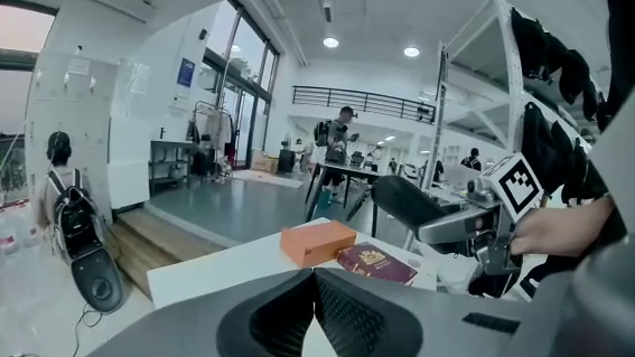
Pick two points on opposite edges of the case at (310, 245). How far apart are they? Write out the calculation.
Actual span ≈ 25.6 cm
Edges: (283, 250), (354, 237)
Span in the image = √((354 − 283)² + (250 − 237)²) = 72 px
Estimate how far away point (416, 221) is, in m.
0.200
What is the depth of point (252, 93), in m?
4.575
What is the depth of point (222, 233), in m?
1.509
